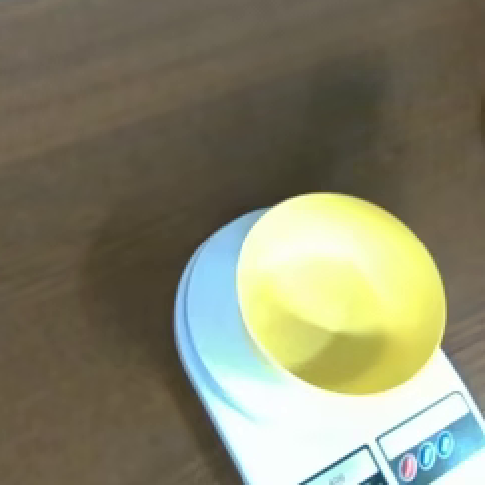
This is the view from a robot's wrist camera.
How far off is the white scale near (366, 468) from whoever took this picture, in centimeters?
37.8

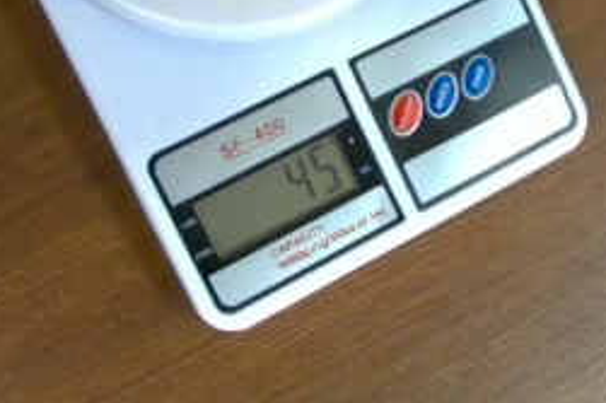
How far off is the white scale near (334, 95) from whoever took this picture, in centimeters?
25.7

